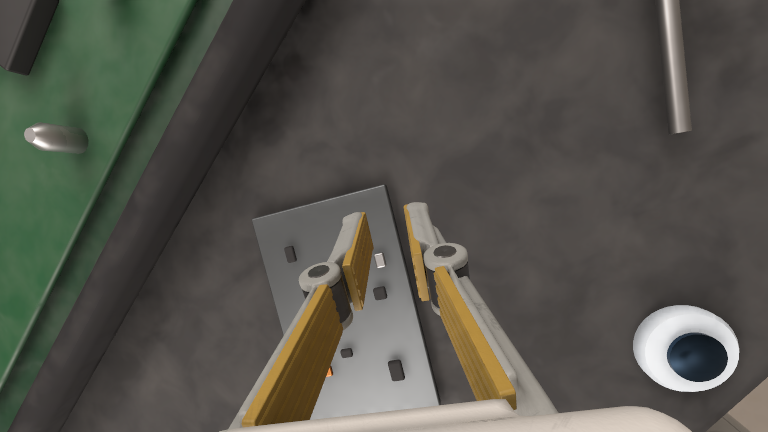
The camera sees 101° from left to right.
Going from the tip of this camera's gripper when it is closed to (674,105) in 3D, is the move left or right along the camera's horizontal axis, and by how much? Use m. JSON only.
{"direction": "right", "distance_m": 0.194}

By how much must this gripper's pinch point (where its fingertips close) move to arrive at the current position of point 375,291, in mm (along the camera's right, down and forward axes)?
(-9, 51, 102)

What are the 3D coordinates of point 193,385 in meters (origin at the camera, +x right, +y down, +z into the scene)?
(-0.199, 0.177, 0.335)

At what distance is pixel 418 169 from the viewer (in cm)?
27.0

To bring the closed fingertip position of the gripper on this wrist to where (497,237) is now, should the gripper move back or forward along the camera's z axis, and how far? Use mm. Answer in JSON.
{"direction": "forward", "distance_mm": 92}

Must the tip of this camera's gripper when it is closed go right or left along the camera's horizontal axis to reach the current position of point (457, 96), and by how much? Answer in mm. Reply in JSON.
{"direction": "right", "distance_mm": 57}

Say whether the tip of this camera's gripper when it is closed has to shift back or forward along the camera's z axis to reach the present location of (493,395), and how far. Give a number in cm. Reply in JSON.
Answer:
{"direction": "back", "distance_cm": 10.1}

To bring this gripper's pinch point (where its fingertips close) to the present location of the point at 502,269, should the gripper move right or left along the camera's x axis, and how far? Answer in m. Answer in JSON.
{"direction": "right", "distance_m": 0.096}

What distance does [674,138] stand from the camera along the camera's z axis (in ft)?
0.768

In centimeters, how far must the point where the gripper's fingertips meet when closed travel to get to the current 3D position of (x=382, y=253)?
10.2

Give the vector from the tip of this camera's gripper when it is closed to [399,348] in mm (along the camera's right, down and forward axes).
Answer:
(11, 103, 109)

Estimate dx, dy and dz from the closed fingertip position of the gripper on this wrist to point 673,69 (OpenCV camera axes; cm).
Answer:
(19.1, -11.1, 4.2)

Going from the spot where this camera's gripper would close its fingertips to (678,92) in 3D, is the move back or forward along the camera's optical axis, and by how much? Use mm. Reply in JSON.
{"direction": "forward", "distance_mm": 42}

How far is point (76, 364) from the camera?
31.3 centimetres

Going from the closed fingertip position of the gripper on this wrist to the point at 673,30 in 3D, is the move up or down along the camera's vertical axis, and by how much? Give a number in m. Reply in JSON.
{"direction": "up", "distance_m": 0.135}

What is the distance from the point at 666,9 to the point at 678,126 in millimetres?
77

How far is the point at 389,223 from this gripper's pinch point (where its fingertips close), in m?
0.099

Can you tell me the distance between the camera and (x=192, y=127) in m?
0.257
